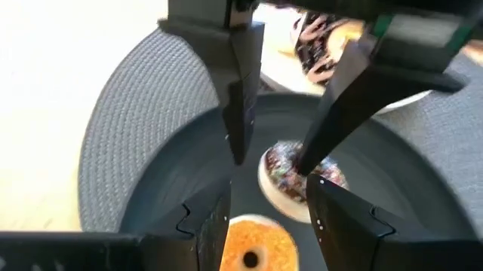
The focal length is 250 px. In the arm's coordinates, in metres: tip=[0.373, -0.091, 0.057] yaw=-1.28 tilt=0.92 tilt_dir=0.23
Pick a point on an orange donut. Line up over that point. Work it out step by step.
Orange donut: pixel (253, 242)
Where the gripper would land: (263, 188)
Offset right in the image ~ -0.003 m
Offset up in the image ~ -0.020 m
Image right, in the arm's axes = (cos(yaw), sin(yaw)) = (cos(-1.28), sin(-1.28)) = (0.287, -0.958)
Image up, in the arm's axes = (-sin(yaw), cos(yaw)) = (0.958, 0.287)
Move = offset right * image right + offset up * image up = -0.003 * (0.287, -0.958) + (-0.020) * (0.958, 0.287) = (-0.020, -0.003) m
New position = tip + move = (0.373, -0.091) + (-0.020, -0.003) = (0.353, -0.094) m
Length of the move = sqrt((-0.020)**2 + (-0.003)**2) = 0.02022 m
Already lined up (within 0.02 m)? 0.02022 >= 0.02, so no
